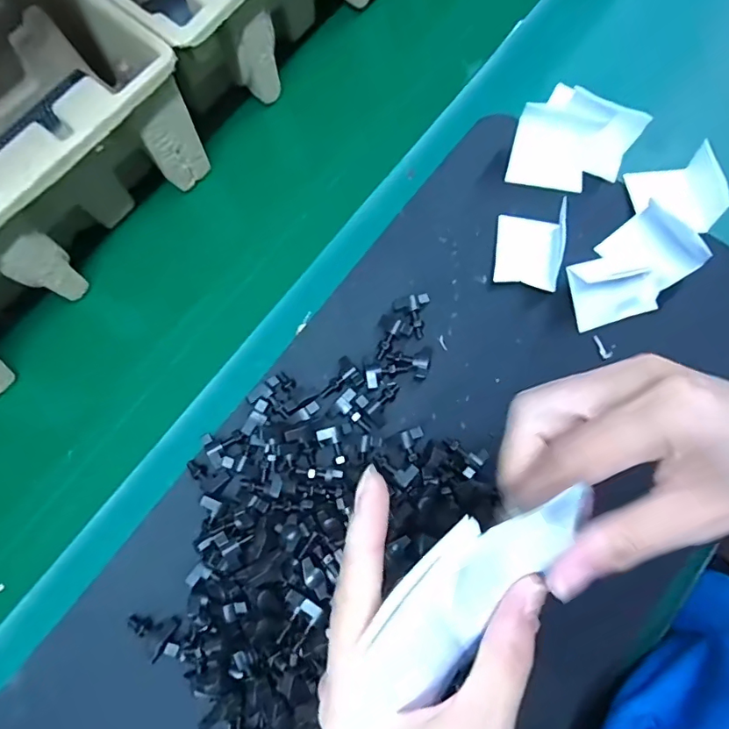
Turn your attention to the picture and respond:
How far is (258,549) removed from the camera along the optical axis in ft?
1.01

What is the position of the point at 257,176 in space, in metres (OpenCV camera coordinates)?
(-0.096, -0.169, 0.470)

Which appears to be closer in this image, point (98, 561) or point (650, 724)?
point (650, 724)

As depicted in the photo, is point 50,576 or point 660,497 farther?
point 50,576

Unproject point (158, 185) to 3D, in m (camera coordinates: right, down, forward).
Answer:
(-0.172, -0.149, 0.437)

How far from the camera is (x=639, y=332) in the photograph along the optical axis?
0.36 metres

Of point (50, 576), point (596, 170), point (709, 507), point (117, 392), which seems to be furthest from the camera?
point (117, 392)

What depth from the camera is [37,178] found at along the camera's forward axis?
1.025 ft

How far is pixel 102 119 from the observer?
0.32 m

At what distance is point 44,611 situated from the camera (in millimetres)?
327

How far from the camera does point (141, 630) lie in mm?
317

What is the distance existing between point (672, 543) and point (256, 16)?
16.49 inches

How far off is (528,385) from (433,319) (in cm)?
8.4

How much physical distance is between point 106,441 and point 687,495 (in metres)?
0.42

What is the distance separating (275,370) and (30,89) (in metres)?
0.26

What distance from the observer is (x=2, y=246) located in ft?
1.08

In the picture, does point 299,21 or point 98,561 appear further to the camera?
point 299,21

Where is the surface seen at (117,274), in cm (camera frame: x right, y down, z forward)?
(-20.8, -7.5, 43.8)

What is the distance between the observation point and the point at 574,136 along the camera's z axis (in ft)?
1.25

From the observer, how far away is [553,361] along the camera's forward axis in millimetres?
361

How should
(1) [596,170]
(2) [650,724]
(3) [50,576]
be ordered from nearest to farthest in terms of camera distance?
(2) [650,724]
(3) [50,576]
(1) [596,170]

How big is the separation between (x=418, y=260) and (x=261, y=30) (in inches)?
8.11

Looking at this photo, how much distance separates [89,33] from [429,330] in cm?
33.6
